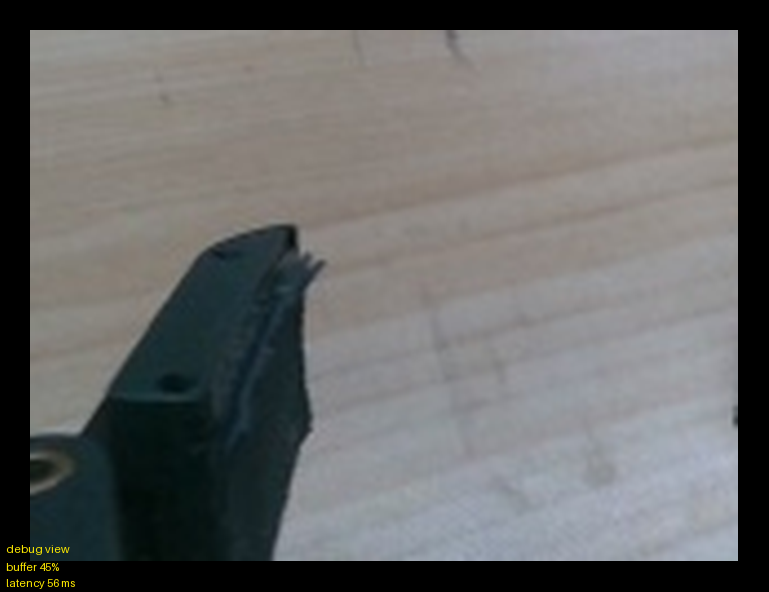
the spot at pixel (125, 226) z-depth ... 185mm
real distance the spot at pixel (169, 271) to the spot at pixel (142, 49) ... 56mm
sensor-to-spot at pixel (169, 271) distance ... 181mm
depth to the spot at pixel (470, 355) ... 174mm
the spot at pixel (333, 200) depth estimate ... 189mm
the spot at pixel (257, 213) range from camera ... 187mm
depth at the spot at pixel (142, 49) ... 206mm
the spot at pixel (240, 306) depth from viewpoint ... 86mm
